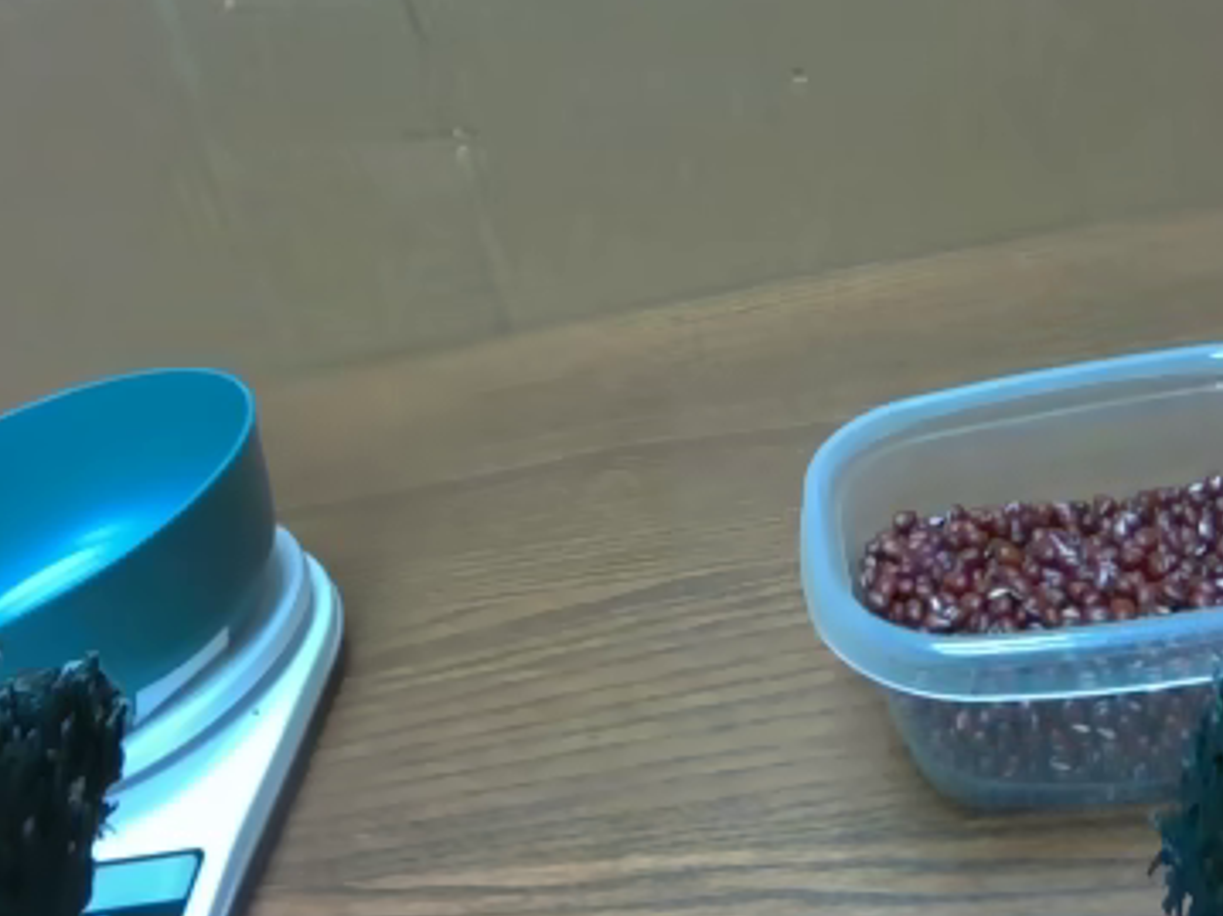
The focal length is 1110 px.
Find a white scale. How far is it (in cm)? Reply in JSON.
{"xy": [229, 713], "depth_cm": 35.8}
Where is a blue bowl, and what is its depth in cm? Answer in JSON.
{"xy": [52, 543], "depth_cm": 43.3}
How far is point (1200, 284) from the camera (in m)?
0.509
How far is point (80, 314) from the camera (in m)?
0.677
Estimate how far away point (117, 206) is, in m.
0.645
